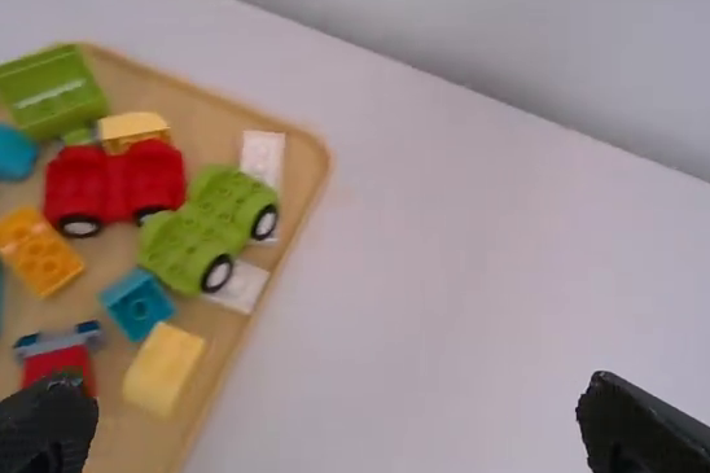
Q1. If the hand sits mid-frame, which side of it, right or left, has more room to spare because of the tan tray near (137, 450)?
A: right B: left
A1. A

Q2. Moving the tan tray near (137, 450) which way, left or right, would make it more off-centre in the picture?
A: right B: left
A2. B

